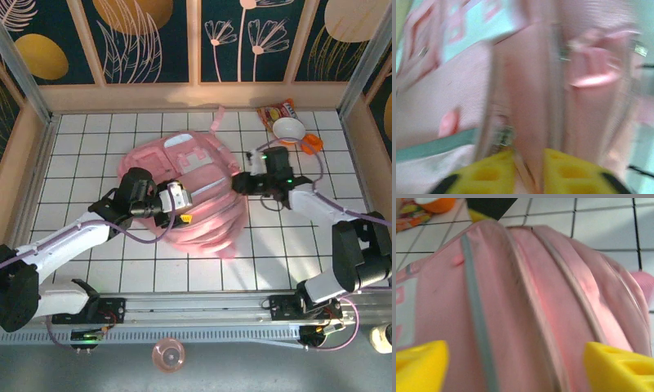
(1) If I'm the end effector, what's the offset to the pink fabric at <517, 290> from my fingertips, in inches? No need to be exact.
Solution: 0 inches right, 0 inches up and 2 inches forward from the fingertips.
